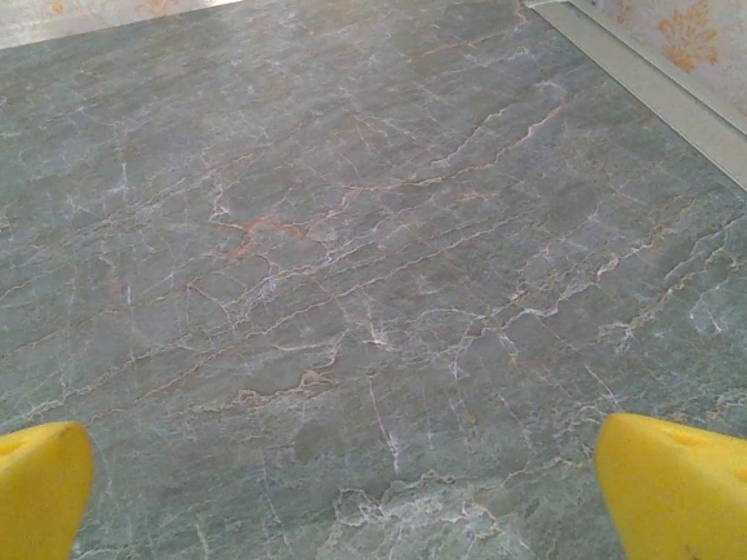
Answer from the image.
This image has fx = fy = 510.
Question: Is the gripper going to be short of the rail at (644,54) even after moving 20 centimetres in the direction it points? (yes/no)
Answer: Yes

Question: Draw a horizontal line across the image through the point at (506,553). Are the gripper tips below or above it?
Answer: Above

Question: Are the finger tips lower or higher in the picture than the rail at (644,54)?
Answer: Lower

